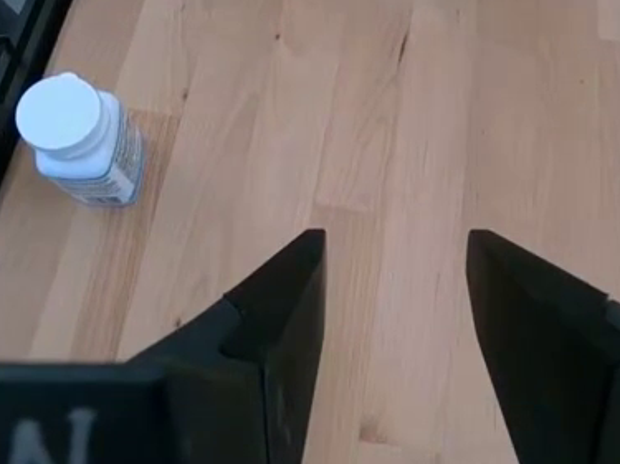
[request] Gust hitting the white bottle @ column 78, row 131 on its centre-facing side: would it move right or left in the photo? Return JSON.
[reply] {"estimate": "left"}
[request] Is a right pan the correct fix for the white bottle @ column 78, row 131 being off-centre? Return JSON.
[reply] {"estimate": "no"}
